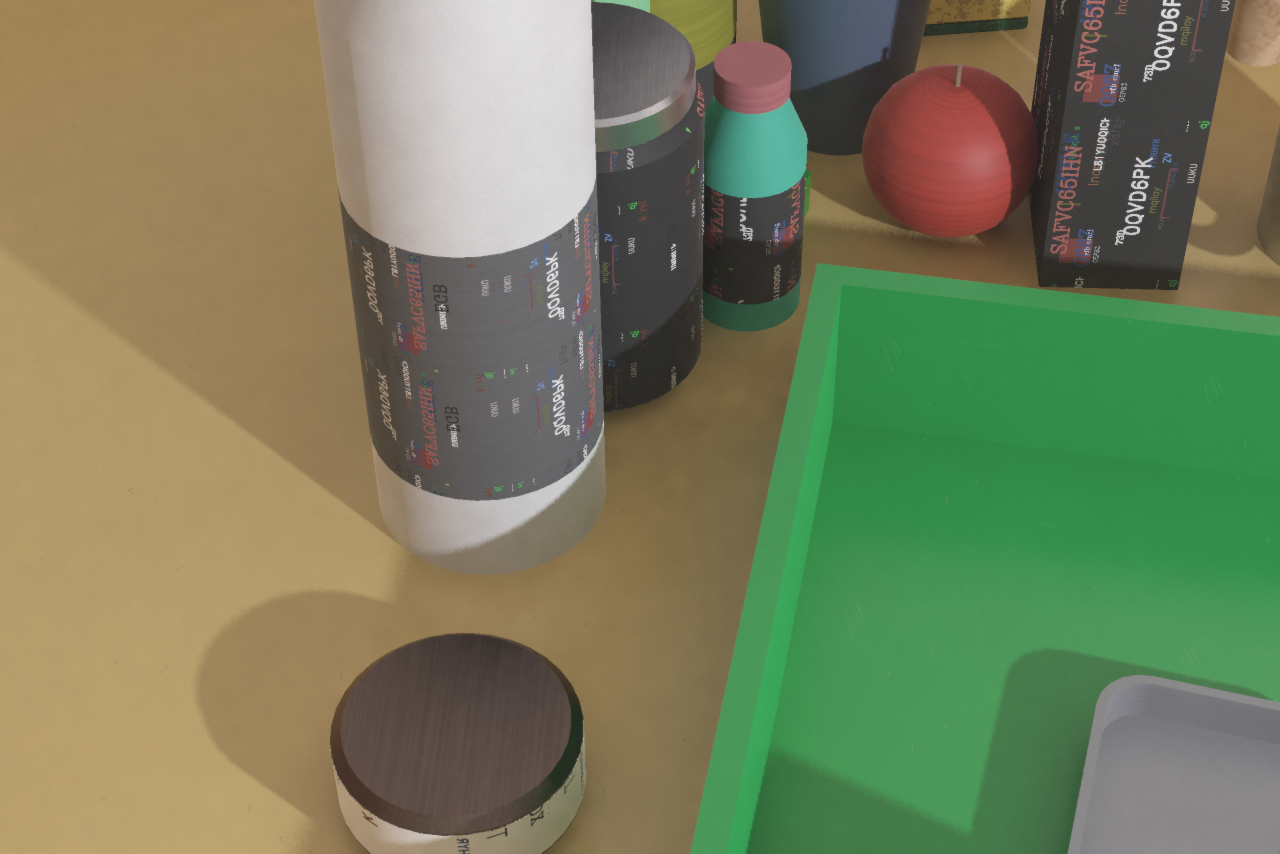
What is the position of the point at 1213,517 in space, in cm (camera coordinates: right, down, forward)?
(21.8, 3.4, 87.9)

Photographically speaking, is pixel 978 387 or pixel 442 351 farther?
pixel 978 387

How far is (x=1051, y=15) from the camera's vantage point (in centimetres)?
96.1

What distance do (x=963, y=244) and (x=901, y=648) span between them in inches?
9.21

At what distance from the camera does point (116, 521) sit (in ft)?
2.914

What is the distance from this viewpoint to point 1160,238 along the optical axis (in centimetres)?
95.7

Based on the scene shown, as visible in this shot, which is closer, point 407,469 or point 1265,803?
point 1265,803

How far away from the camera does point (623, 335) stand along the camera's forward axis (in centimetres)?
89.3

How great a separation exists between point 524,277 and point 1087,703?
9.82 inches

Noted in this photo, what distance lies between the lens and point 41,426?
0.926 m

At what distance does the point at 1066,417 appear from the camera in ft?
2.929

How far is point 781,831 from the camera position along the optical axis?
2.552 feet

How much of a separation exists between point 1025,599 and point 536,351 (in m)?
0.206

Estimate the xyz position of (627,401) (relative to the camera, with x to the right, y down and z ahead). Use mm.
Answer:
(-5, -10, 918)

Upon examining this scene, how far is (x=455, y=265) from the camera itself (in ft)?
2.494

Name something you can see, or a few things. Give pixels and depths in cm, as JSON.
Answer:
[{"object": "can", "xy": [459, 749], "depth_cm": 76.4}]

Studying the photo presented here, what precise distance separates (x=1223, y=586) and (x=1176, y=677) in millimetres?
49

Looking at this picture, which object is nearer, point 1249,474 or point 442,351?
point 442,351
